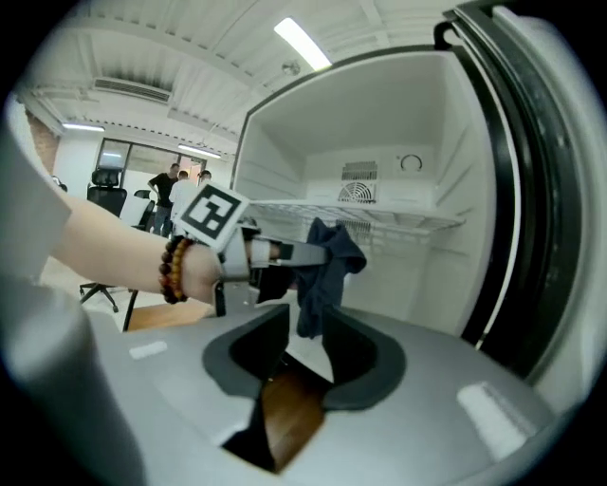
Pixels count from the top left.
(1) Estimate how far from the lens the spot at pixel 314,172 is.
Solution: around 400 mm
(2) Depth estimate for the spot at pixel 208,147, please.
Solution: around 3396 mm
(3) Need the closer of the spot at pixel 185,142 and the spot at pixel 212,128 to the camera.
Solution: the spot at pixel 212,128
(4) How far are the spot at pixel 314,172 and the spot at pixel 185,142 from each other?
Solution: around 4954 mm
